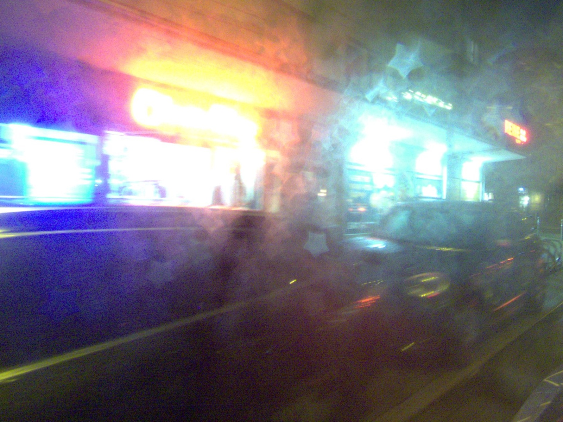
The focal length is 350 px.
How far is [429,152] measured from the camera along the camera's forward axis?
539 inches

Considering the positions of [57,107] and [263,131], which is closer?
[57,107]

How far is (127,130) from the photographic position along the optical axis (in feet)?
20.4

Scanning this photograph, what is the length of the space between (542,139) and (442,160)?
3217 centimetres

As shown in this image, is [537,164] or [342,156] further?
[537,164]

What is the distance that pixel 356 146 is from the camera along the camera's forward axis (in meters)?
10.7

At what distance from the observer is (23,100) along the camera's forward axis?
5283 millimetres

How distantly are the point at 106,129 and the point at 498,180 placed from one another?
148 feet

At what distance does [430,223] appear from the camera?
5390mm

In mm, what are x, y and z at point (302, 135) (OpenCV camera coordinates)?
(557, -1921, 9219)

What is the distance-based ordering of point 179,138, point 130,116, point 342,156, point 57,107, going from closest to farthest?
point 57,107, point 130,116, point 179,138, point 342,156

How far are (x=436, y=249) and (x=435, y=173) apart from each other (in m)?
11.4

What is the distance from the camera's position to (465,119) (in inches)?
582

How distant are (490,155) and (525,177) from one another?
92.1 ft

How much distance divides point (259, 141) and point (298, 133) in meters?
1.38

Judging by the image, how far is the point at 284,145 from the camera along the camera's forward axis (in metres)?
8.75

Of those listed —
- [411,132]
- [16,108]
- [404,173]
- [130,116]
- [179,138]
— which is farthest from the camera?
[404,173]

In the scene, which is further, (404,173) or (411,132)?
(404,173)

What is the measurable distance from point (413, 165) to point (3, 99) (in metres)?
11.9

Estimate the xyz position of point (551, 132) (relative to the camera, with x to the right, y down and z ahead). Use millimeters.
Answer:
(29511, -8260, 38730)

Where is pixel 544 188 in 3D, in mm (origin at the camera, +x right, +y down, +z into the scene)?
(28905, -2372, 38908)

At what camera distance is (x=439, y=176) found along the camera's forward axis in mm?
14196

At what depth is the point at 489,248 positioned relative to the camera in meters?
3.96
